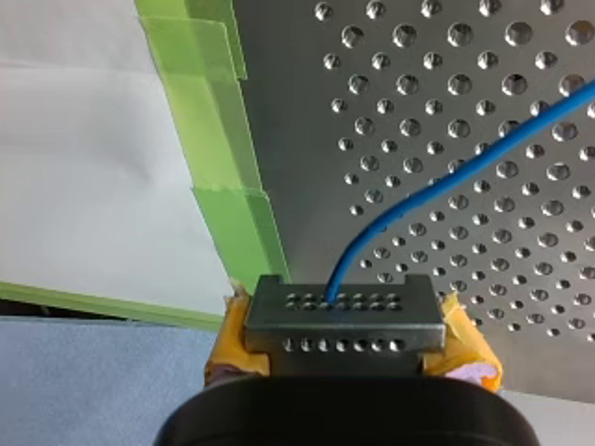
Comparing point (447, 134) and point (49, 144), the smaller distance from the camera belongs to point (447, 134).
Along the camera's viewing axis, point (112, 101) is 29cm out.
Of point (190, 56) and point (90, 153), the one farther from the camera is point (90, 153).
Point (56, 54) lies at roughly 28cm from the camera.
